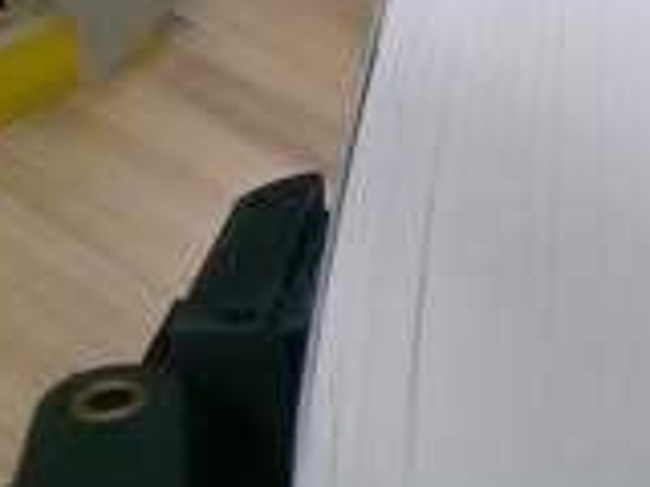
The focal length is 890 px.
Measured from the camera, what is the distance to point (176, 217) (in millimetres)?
340

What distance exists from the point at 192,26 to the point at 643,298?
0.350 meters

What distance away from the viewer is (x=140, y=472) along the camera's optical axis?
0.217 ft

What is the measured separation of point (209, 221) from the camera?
1.114 ft

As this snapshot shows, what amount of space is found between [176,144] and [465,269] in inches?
11.80

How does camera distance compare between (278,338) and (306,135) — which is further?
(306,135)

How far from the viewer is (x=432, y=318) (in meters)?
0.067

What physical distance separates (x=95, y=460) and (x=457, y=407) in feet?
0.087

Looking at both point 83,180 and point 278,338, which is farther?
point 83,180

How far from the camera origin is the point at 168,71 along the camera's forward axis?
1.234 ft

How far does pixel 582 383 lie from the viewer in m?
0.064

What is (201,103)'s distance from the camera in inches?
14.52

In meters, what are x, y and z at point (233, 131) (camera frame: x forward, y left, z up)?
(0.362, 0.036, 0.046)

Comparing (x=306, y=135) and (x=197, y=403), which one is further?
(x=306, y=135)

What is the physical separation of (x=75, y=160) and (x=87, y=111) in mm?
24

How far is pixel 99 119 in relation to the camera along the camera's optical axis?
362 millimetres

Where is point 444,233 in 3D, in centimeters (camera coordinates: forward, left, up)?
(7.0, -1.0, 0.1)
